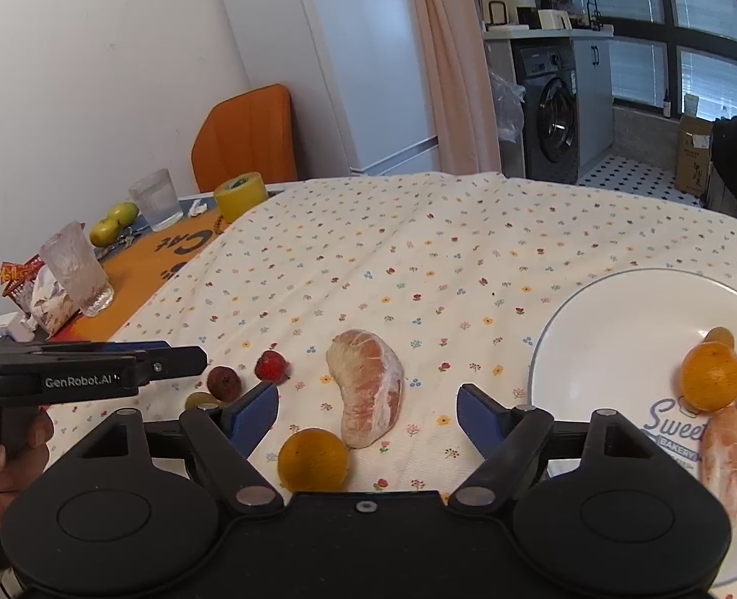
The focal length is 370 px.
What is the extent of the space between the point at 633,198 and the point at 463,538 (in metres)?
0.447

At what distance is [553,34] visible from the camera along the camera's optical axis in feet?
3.987

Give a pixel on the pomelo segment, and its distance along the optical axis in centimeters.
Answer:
(369, 388), 22.3 centimeters

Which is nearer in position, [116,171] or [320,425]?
[320,425]

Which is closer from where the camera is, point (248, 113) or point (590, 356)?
point (590, 356)

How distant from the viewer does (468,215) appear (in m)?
0.388

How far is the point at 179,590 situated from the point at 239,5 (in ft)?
4.539

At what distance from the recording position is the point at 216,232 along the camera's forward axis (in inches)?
20.46

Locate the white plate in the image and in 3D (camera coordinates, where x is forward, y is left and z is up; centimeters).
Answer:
(607,349), at (19.9, -15.0, -3.1)

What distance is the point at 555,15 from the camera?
4.104 ft

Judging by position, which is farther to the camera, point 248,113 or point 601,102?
point 601,102

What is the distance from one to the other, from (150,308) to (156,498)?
404 millimetres

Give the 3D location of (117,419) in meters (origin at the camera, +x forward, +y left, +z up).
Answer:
(0.074, 0.062, -0.030)

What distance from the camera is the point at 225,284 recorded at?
1.251 ft

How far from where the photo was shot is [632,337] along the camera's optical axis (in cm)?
19.9

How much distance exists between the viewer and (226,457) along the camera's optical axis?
0.068m

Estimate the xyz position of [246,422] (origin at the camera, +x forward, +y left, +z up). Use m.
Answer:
(0.105, 0.037, -0.037)

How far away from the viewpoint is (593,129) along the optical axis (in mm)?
1799

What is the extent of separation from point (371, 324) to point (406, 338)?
34 mm
